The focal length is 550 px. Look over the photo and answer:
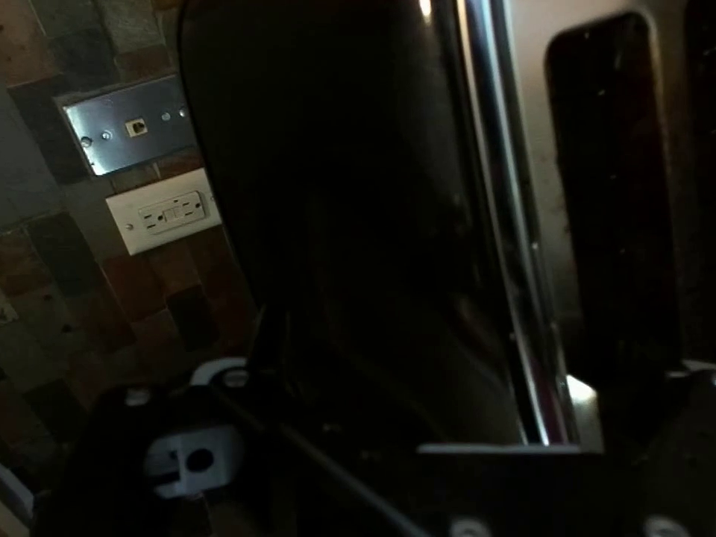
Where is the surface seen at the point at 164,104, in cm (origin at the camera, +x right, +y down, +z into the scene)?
(-19.8, -16.8, 55.2)

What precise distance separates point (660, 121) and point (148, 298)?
61.1cm

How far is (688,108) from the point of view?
0.154 meters

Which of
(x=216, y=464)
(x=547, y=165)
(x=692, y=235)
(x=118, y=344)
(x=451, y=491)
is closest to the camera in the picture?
(x=451, y=491)

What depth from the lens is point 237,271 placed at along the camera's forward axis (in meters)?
0.696

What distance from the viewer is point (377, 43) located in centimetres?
14.1

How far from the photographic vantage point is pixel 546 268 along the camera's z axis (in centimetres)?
13.9

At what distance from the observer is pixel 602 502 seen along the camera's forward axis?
0.085 m

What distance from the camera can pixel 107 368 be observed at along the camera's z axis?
2.227ft

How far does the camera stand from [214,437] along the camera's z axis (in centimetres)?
11.2

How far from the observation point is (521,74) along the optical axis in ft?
0.420

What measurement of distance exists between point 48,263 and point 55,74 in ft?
0.661

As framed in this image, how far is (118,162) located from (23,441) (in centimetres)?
39.0

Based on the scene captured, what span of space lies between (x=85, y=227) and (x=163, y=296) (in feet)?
0.425

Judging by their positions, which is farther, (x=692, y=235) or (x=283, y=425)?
(x=692, y=235)

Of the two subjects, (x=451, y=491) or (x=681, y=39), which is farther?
(x=681, y=39)

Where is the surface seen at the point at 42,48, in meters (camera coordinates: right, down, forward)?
(-0.284, -0.198, 0.480)
